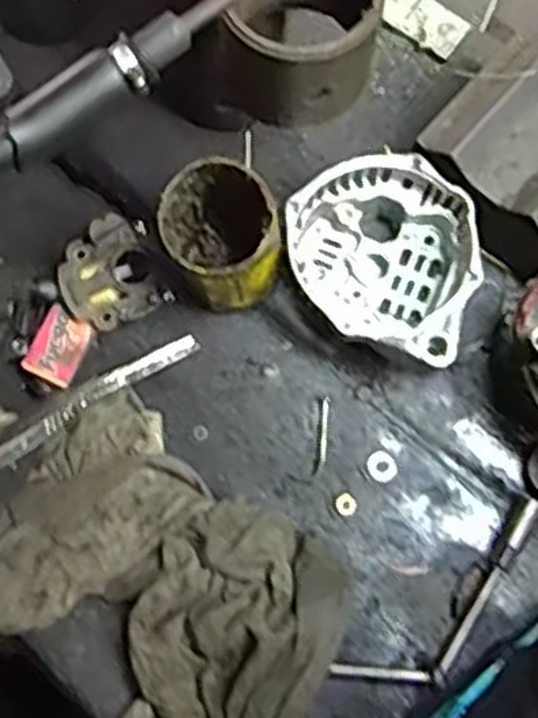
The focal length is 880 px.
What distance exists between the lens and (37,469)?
0.62 metres

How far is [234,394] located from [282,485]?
73 millimetres

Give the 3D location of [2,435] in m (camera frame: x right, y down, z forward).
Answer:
(-0.192, 0.055, 0.629)

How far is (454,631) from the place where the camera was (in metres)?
0.60

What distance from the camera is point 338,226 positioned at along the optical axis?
65.1 cm

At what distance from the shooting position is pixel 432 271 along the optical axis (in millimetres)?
646

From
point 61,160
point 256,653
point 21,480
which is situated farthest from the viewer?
point 61,160

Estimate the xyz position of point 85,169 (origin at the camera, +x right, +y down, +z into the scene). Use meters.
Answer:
(-0.146, -0.150, 0.685)

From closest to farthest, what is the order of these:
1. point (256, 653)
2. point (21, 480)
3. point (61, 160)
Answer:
1. point (256, 653)
2. point (21, 480)
3. point (61, 160)

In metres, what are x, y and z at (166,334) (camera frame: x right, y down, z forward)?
(-0.076, -0.018, 0.651)

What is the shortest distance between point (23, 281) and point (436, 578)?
13.94 inches

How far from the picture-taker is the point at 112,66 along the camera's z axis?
0.43 m

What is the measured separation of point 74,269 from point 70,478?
0.15 metres

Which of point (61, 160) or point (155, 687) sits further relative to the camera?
point (61, 160)

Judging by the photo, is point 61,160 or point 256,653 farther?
point 61,160

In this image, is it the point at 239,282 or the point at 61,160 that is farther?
the point at 61,160

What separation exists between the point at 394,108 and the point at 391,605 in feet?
1.22

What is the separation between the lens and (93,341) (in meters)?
0.65

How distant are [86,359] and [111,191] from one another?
139 millimetres

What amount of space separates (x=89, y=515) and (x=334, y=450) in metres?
0.18

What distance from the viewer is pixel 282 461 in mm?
628

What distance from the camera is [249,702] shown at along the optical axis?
555 mm

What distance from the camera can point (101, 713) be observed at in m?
0.60
